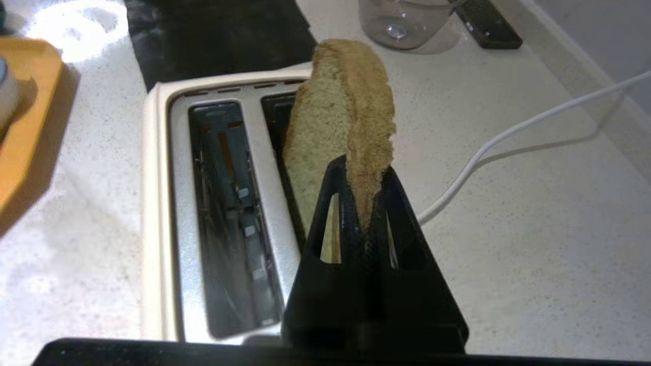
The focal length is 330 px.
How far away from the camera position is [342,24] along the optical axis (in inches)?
20.49

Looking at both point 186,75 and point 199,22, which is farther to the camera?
point 199,22

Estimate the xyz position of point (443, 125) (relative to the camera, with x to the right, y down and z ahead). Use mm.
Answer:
(152, -75, 429)

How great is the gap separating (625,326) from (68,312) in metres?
0.507

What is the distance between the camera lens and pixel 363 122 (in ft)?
0.309

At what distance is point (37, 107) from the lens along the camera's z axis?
33.3cm

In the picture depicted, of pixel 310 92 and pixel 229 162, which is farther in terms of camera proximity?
pixel 229 162

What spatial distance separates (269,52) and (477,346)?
1.417 feet

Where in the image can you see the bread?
(346, 122)

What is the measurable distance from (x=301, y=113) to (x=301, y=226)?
5.3 cm

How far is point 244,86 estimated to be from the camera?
198mm

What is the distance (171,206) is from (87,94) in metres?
0.340

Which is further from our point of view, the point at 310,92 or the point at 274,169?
the point at 274,169

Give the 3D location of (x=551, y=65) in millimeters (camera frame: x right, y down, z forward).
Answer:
(367, -193, 531)

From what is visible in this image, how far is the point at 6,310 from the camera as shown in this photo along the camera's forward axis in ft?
0.851

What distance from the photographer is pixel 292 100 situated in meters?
0.198

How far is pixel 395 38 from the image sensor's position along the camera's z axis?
49.1 cm

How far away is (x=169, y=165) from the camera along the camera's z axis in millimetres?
160
